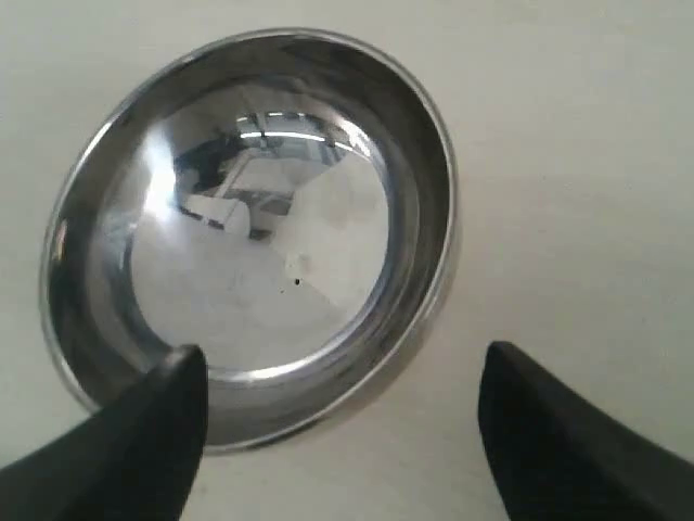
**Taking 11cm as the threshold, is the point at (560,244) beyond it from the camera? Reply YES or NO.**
YES

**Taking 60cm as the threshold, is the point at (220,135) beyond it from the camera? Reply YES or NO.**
NO

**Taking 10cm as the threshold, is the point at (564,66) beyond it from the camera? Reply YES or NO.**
YES

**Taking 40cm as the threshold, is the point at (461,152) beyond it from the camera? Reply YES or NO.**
NO

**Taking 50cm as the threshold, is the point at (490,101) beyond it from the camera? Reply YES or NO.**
NO

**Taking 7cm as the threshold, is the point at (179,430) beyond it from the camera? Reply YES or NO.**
YES

